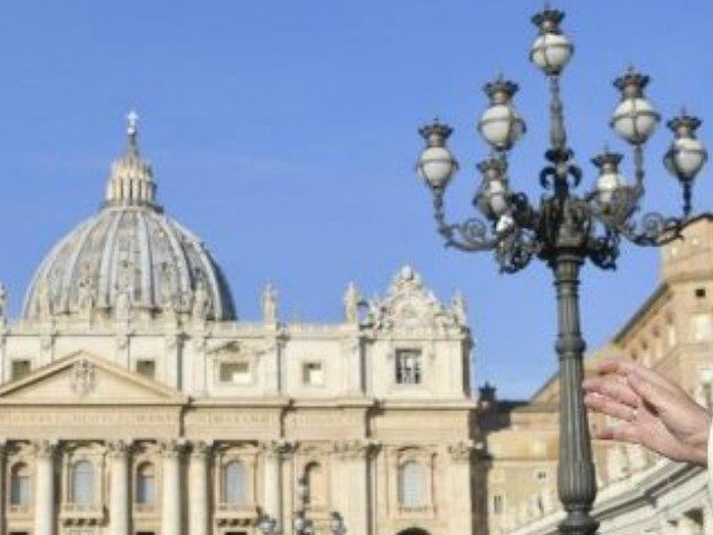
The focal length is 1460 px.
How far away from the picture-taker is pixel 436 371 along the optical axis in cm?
7034

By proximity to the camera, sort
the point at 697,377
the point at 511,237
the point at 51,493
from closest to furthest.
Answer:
the point at 511,237
the point at 697,377
the point at 51,493

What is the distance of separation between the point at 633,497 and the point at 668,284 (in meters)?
19.5

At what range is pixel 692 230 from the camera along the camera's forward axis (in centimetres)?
5837

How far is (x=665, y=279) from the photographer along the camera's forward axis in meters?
56.7

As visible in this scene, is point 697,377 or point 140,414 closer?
point 697,377

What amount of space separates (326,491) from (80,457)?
11826 millimetres

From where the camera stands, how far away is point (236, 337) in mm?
70449

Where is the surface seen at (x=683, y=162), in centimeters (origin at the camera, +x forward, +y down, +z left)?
(1347, -94, -295)

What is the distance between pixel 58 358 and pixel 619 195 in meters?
58.6

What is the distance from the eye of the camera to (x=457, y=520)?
223ft

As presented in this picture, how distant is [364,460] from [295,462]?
3.31m

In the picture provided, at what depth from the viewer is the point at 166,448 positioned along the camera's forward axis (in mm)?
68119

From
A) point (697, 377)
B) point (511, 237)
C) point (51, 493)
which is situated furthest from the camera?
point (51, 493)

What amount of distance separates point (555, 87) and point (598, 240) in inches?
56.8

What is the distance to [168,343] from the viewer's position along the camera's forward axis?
70.0 meters

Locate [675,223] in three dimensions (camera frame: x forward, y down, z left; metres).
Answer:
(13.62, -0.39, -2.92)

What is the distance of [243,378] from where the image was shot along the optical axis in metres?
70.1

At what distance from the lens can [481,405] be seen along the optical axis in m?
72.6

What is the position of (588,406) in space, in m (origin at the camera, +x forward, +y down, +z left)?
(2.52, 0.24, -0.40)

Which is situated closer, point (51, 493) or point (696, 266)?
point (696, 266)

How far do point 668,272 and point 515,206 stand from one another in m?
44.9
